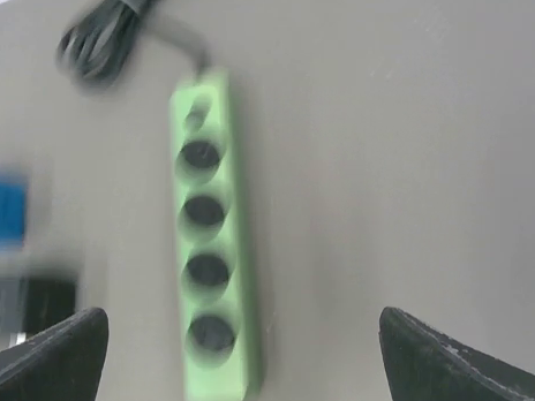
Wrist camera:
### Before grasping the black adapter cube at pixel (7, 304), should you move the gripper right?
no

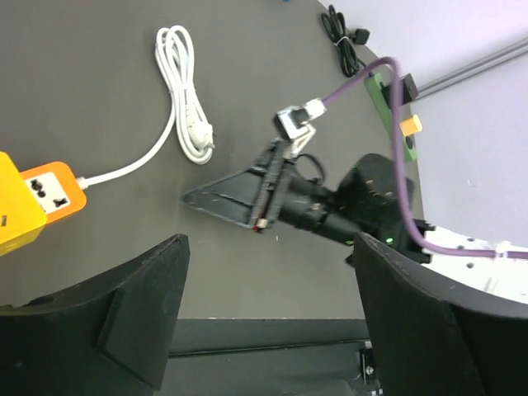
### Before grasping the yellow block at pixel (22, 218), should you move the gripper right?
no

